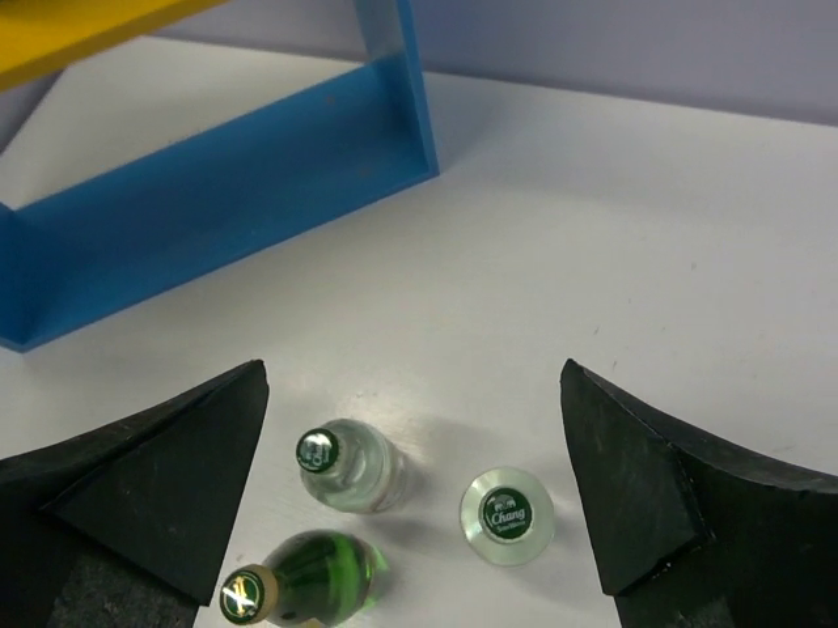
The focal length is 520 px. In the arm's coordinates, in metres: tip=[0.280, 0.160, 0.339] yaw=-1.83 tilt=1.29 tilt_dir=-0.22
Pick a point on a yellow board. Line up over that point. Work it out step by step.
Yellow board: pixel (45, 33)
Spot straight below the gripper: (483, 484)
Gap right in the image ≈ -0.261 m
Gap up in the image ≈ 0.260 m
Image right, in the arm's axes = (cos(yaw), sin(yaw)) = (cos(-1.83), sin(-1.83)) = (-0.256, -0.967)
Image up, in the arm's axes = (-sin(yaw), cos(yaw)) = (0.967, -0.256)
Move = gap right × image right + gap up × image up = -0.261 × (-0.256, -0.967) + 0.260 × (0.967, -0.256) = (0.318, 0.186) m
Goal = tip + move = (0.280, 0.160) + (0.318, 0.186) = (0.598, 0.346) m
Length of the move = √(0.318² + 0.186²) = 0.368 m
Lined up already (within 0.02 m)? 0.368 ≥ 0.02, so no
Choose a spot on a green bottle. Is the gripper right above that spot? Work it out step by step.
Green bottle: pixel (321, 576)
Spot straight below the gripper: (483, 484)
Gap right in the image ≈ -0.100 m
Gap up in the image ≈ -0.067 m
Image right, in the arm's axes = (cos(yaw), sin(yaw)) = (cos(-1.83), sin(-1.83)) = (-0.256, -0.967)
Image up, in the arm's axes = (-sin(yaw), cos(yaw)) = (0.967, -0.256)
Move = gap right × image right + gap up × image up = -0.100 × (-0.256, -0.967) + (-0.067) × (0.967, -0.256) = (-0.039, 0.114) m
Goal = tip + move = (0.280, 0.160) + (-0.039, 0.114) = (0.241, 0.274) m
Length of the move = √((-0.039)² + 0.114²) = 0.120 m
Lined up (within 0.02 m)? 0.120 ≥ 0.02, so no
